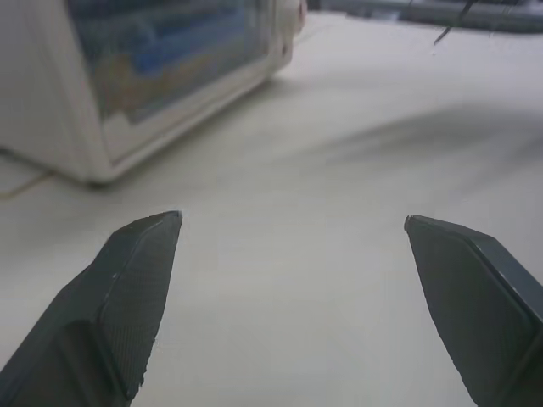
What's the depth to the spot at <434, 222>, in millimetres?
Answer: Estimated at 89 millimetres.
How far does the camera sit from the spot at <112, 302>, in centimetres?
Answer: Looks like 6.0 centimetres.
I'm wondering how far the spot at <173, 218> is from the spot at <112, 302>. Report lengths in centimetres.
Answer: It's about 3.8 centimetres.
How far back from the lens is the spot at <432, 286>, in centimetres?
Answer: I'd estimate 8.6 centimetres.
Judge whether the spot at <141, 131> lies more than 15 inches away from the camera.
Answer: No.
